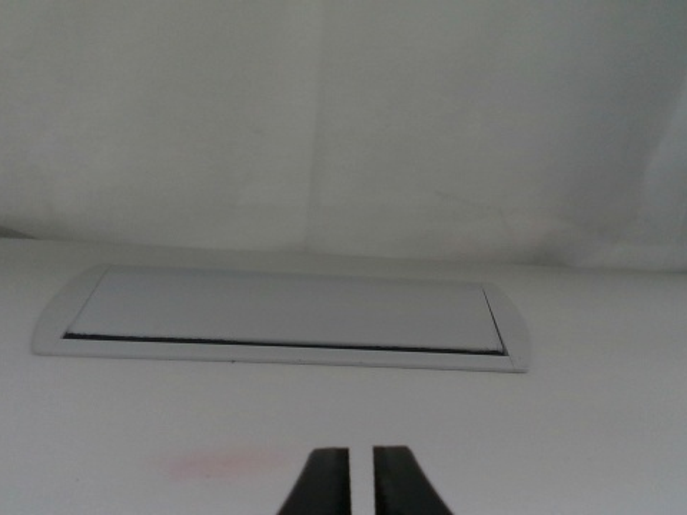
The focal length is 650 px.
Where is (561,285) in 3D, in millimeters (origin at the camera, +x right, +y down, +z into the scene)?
(189, 24, 555)

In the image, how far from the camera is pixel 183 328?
1.492 ft

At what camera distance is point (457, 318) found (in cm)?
48.8

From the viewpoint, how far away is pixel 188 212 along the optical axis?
1.830 ft

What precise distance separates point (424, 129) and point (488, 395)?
0.220 m

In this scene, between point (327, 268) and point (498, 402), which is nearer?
point (498, 402)

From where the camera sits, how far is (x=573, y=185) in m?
0.542

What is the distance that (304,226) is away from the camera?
0.563 meters

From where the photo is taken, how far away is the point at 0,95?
1.675 feet

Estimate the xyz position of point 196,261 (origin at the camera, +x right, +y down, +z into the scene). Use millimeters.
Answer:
(-123, 3, 552)

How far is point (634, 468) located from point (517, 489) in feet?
0.241

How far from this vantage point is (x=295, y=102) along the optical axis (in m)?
0.504

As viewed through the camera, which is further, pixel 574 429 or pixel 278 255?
pixel 278 255

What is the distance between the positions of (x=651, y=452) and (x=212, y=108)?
1.272ft

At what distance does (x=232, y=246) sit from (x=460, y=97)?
0.232m

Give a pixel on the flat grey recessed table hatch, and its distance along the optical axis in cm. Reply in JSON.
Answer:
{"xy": [282, 318], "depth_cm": 47.4}

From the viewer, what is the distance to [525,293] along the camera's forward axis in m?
0.540

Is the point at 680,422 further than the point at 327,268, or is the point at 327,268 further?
the point at 327,268
